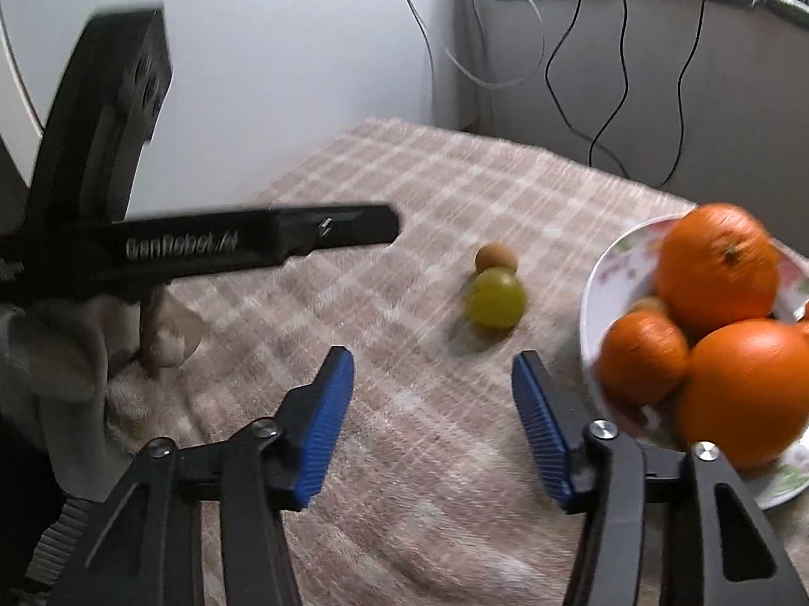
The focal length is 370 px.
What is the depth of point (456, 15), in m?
0.534
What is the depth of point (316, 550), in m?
0.131
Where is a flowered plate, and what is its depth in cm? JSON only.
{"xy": [623, 275], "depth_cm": 18.7}
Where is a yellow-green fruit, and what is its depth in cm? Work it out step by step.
Position in the image: (495, 299)
Edge pixels: (488, 327), (508, 268)
Apparent size = sqrt((508 - 488)**2 + (327 - 268)**2) = 62 px
Physical size ~ 3.4 cm
Depth = focal length * physical size / apparent size = 370 * 3.4 / 62 = 20.3 cm
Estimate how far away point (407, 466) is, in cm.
15.9
